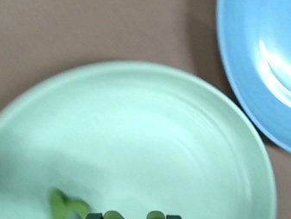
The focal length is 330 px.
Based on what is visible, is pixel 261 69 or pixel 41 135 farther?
pixel 261 69

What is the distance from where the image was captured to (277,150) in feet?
0.811

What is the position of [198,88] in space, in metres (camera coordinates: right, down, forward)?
(0.032, -0.013, 0.201)

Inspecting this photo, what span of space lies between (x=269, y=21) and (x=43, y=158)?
0.575ft

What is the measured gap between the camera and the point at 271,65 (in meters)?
0.231

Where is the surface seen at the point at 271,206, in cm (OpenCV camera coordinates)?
(8.6, 6.6, 22.2)

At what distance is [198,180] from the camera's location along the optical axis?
23.2cm

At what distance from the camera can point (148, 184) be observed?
0.743 ft

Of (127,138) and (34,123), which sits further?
(127,138)

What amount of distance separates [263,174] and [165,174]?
0.066 metres

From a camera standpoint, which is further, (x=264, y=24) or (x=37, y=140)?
(x=264, y=24)

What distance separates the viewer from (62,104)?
0.198 meters

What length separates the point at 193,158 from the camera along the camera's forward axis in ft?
0.751

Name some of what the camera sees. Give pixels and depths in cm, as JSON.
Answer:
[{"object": "plate", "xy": [135, 132], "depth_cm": 21.9}]

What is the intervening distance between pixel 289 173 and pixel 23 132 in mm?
195

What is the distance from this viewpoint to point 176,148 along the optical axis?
0.741 feet

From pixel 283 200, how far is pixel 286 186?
1.2 centimetres

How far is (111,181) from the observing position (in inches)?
8.70
